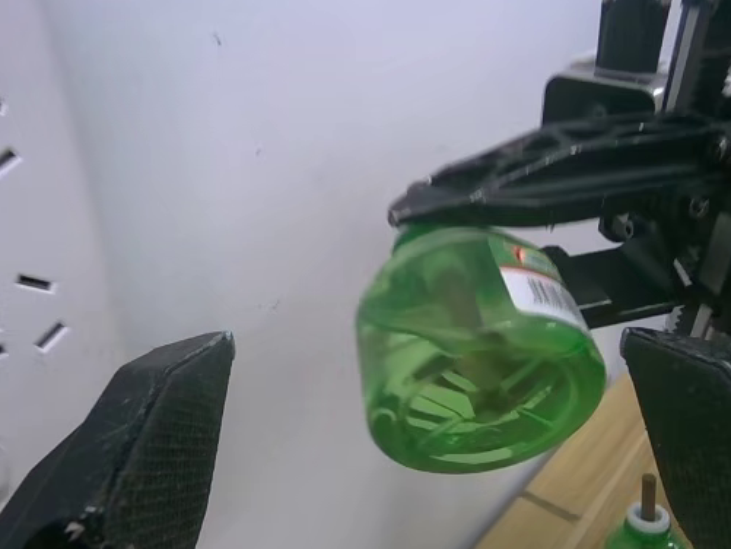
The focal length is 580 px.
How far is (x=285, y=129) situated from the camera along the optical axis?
0.233 m

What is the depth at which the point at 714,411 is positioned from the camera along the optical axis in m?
0.073

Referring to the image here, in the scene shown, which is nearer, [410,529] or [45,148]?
[45,148]

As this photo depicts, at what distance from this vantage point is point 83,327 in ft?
0.488

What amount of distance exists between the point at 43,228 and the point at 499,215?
0.345 ft

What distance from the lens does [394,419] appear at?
0.121m

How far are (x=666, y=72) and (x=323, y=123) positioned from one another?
132 mm

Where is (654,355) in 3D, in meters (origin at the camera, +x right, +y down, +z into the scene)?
(0.046, 0.013, 0.089)

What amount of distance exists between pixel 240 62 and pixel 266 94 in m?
0.015

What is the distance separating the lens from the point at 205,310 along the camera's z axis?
21.5 cm

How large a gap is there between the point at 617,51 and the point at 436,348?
112 mm

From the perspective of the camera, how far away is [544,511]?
412 millimetres

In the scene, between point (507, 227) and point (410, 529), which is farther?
point (410, 529)

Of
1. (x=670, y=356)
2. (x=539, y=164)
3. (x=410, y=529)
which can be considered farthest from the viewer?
(x=410, y=529)

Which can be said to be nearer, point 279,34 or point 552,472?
point 279,34

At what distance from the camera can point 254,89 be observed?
0.719ft

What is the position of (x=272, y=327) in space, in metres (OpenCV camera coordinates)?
(-0.038, 0.022, 0.240)

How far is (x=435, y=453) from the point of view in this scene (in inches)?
5.03

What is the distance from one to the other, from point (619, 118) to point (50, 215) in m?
0.138

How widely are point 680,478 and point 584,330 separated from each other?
0.039m

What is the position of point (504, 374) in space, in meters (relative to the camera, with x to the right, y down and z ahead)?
(0.029, 0.021, 0.117)

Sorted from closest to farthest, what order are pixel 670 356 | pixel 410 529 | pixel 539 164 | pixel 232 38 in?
1. pixel 670 356
2. pixel 539 164
3. pixel 232 38
4. pixel 410 529

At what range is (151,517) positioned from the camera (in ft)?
0.216
